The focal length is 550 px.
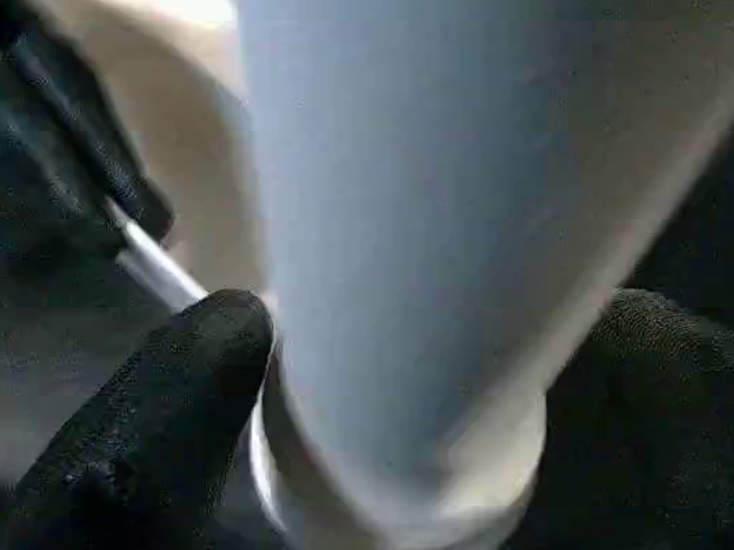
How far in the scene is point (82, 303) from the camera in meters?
0.182

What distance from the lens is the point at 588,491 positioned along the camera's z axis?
5.90 inches

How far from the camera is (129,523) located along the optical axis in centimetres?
6.0

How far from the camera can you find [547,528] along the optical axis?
14.6 centimetres

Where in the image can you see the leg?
(433,207)

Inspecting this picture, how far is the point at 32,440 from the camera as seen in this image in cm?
15.9

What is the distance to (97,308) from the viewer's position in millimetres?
182
